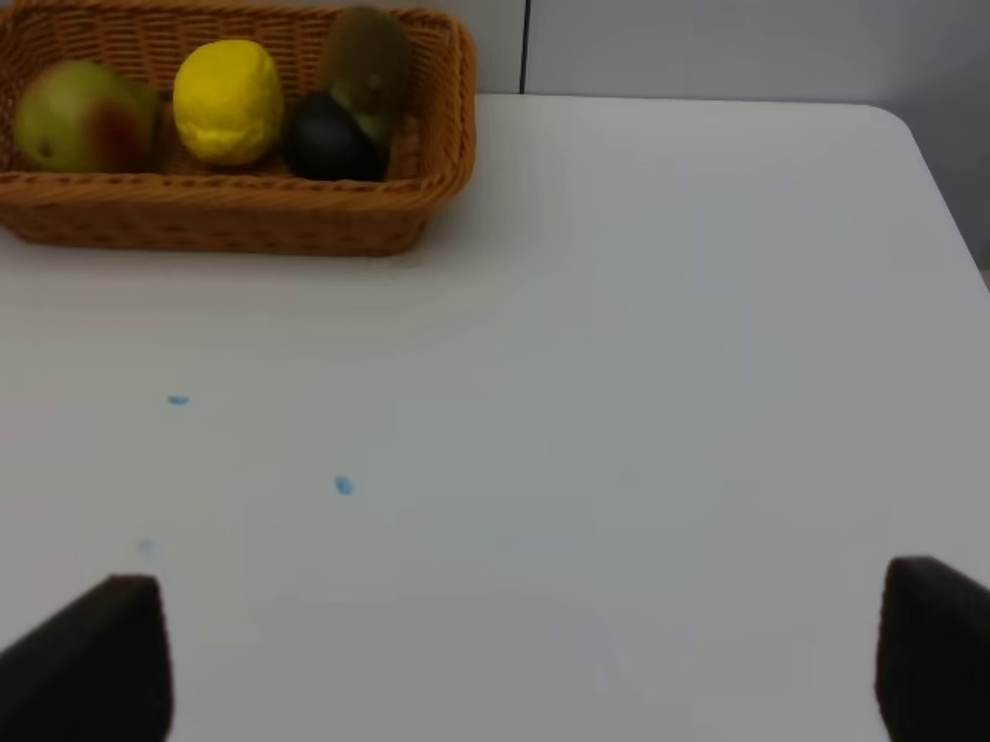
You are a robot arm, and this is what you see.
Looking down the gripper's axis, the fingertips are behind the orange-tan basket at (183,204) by 38.2 cm.
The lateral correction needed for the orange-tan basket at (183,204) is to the left.
